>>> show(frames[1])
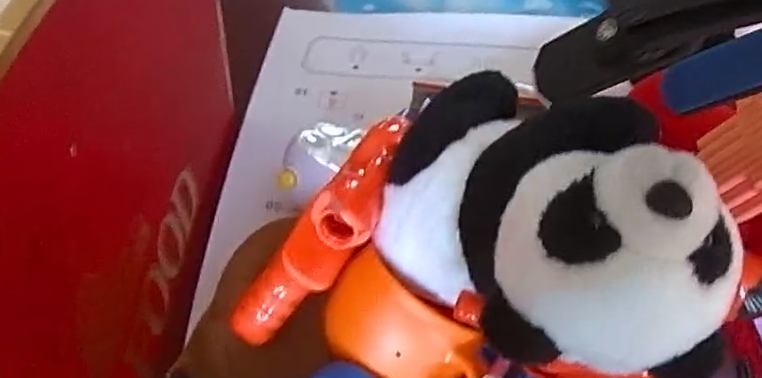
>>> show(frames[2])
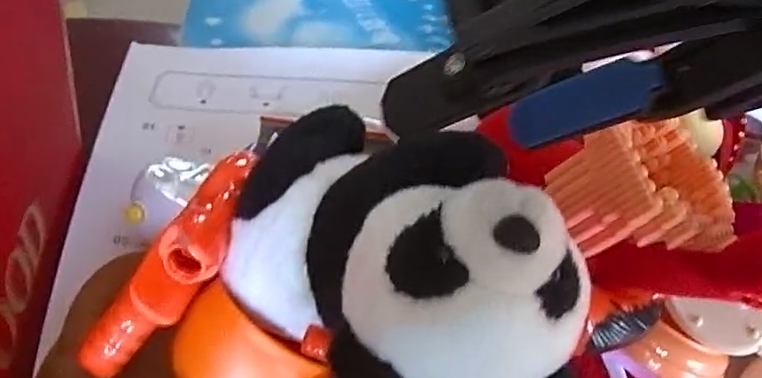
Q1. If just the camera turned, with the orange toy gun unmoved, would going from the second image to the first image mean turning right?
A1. no

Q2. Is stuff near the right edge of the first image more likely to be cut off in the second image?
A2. no

